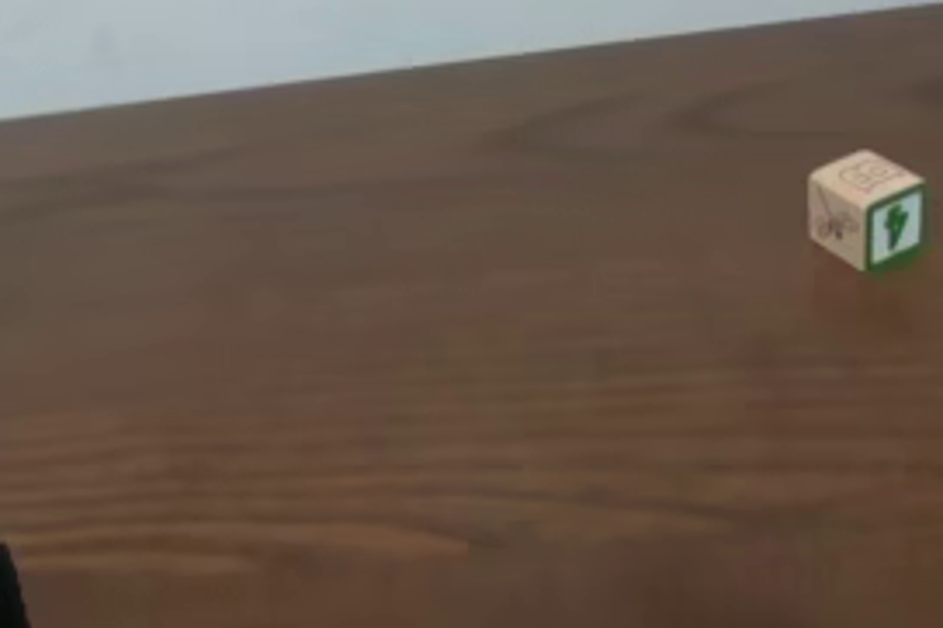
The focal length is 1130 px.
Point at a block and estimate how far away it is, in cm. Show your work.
Pixel: (864, 189)
Endpoints: (866, 150), (866, 268)
Span in pixels = 268 − 150 = 118 px
Actual span ≈ 4.4 cm
Depth = focal length × actual span ÷ span in pixels = 1130 × 4.4 ÷ 118 = 42.1 cm
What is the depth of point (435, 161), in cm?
53.0
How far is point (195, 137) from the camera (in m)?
0.591
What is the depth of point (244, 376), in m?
0.407
